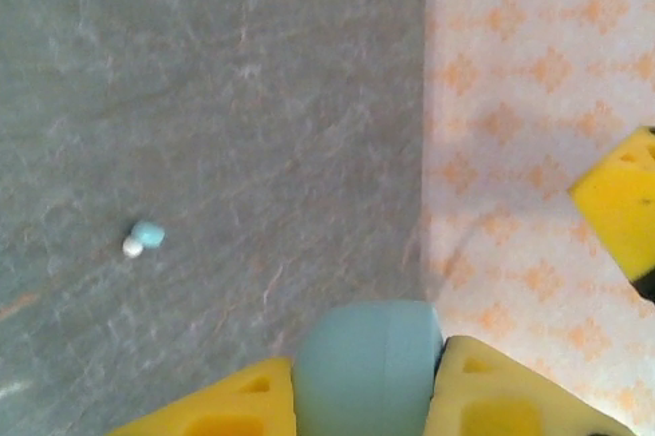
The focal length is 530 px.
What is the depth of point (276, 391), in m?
0.08
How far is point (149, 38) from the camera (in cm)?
34.1
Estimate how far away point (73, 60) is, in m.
0.30
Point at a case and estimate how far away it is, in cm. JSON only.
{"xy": [369, 380], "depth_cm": 7.7}
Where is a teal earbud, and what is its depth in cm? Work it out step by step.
Pixel: (145, 241)
Endpoints: (123, 240), (162, 240)
Span in the image = 162 − 123 = 39 px
Physical span ≈ 2.4 cm
Distance from the camera = focal length × physical span ÷ span in the image = 530 × 2.4 ÷ 39 = 32.6 cm
